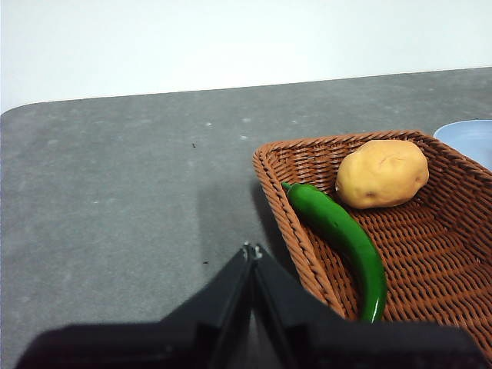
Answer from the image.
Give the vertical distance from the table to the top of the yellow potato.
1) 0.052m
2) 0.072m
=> 2
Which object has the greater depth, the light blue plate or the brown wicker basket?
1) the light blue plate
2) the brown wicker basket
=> 1
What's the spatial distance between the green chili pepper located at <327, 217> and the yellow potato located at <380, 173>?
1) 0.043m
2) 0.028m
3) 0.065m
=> 3
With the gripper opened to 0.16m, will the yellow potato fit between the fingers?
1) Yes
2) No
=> 1
